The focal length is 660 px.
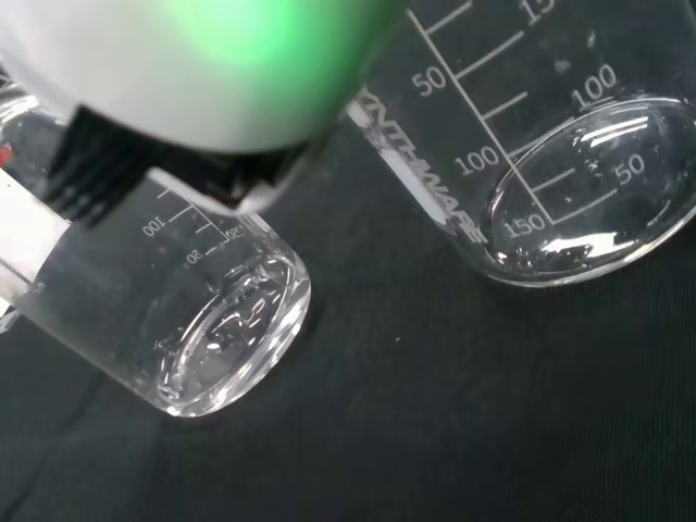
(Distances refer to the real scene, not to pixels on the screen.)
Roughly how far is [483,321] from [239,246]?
0.310 ft

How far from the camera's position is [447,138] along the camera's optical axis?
12.7 centimetres

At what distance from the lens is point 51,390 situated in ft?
0.987

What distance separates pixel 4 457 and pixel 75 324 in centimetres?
13.5

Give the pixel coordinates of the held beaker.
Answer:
(207, 326)

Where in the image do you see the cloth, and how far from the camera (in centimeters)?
(435, 435), 13.5 centimeters

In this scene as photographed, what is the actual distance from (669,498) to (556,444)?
0.021m

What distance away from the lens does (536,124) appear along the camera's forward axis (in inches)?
4.94

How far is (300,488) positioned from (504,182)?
8.1 cm

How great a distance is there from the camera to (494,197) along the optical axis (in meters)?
0.137

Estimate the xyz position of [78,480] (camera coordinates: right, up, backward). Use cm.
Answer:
(-9.1, -7.3, -22.4)

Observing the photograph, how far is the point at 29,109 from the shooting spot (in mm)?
148

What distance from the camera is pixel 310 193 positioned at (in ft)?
0.858

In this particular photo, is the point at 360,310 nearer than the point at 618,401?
No

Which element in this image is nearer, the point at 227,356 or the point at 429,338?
the point at 429,338

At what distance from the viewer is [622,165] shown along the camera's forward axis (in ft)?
0.423

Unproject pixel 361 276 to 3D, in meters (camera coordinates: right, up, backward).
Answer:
(0.003, -0.004, -0.195)

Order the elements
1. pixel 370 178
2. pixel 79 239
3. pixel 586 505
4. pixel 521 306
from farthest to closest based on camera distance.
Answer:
pixel 370 178 > pixel 79 239 > pixel 521 306 > pixel 586 505

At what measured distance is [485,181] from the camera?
0.134 metres
